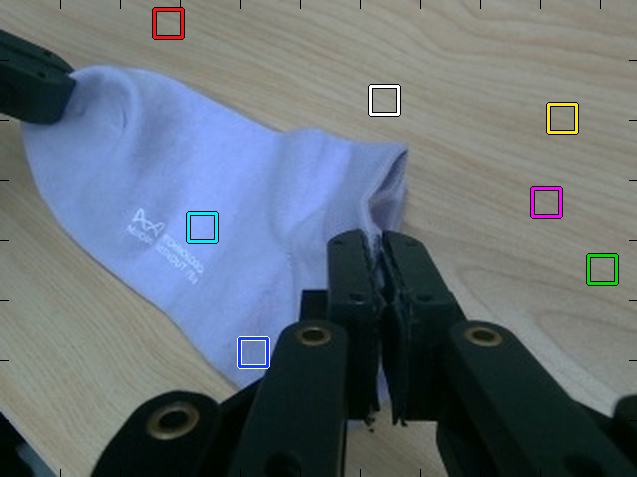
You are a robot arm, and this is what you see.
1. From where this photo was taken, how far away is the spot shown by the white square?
~0.187m.
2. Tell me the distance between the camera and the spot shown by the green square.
~0.141m.
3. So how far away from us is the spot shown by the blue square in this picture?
~0.130m.
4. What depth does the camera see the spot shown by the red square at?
~0.238m.
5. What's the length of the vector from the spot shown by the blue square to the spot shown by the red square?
~0.197m.
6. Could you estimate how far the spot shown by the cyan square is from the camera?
~0.169m.
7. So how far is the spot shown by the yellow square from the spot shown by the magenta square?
~0.039m.
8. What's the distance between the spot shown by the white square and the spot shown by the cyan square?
~0.095m.
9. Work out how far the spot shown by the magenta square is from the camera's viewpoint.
~0.154m.
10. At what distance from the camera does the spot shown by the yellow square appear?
~0.167m.
